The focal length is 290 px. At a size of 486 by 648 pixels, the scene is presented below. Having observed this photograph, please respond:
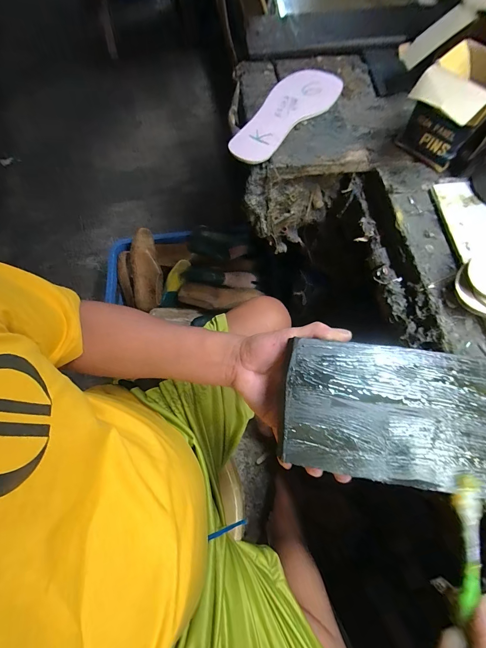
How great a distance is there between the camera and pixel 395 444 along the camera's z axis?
0.260 metres

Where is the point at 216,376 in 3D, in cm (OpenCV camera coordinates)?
(-3.2, 6.2, 33.7)

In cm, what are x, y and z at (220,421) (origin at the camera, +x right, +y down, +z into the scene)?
(-4.0, 17.2, 50.4)

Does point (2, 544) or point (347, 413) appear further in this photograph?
point (347, 413)

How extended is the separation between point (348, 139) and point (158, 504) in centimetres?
51.1

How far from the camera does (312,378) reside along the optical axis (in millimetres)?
277

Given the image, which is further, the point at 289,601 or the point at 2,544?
the point at 289,601

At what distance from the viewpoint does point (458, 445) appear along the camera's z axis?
25.6cm

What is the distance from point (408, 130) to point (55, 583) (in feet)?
1.933

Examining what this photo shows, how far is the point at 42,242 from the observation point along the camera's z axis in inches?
48.95

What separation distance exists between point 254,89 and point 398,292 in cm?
38.0

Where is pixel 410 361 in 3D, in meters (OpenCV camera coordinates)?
(0.161, 0.036, 0.276)

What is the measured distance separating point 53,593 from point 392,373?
0.309m

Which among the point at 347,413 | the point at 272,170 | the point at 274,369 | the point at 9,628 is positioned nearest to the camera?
the point at 9,628

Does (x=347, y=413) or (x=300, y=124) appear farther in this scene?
(x=300, y=124)

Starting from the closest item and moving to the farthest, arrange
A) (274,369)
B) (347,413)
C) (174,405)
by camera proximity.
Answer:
(347,413) → (274,369) → (174,405)

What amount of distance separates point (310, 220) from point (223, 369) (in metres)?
0.339

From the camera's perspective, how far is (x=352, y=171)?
0.410 m

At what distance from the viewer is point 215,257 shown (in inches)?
35.91

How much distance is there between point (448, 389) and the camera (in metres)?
0.267

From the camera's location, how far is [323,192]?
18.50 inches

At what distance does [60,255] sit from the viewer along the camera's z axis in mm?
1208

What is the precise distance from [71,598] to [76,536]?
3.7cm
